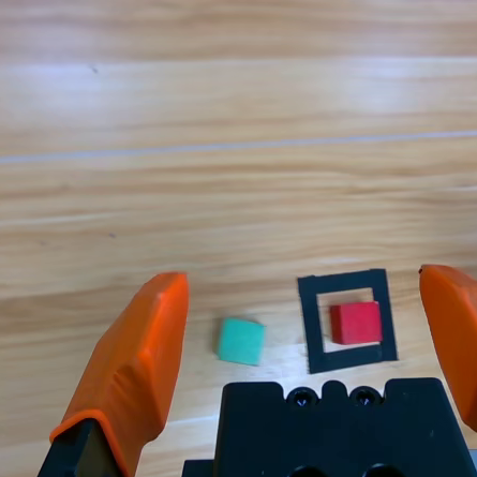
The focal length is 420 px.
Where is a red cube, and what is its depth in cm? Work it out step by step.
Pixel: (356, 322)
Edge pixels: (353, 304), (357, 343)
Span in the image = √((357 − 353)² + (343 − 304)²) = 39 px
Real span ≈ 3.9 cm
Distance from the camera = focal length × real span / span in the image = 420 × 3.9 / 39 = 42.0 cm
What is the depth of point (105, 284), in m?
0.429
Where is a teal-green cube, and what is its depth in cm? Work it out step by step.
Pixel: (241, 338)
Edge pixels: (219, 338), (262, 345)
Span in the image = √((262 − 219)² + (345 − 338)²) = 44 px
Real span ≈ 4.1 cm
Distance from the camera = focal length × real span / span in the image = 420 × 4.1 / 44 = 39.1 cm
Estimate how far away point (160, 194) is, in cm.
45.0
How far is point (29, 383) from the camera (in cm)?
40.6
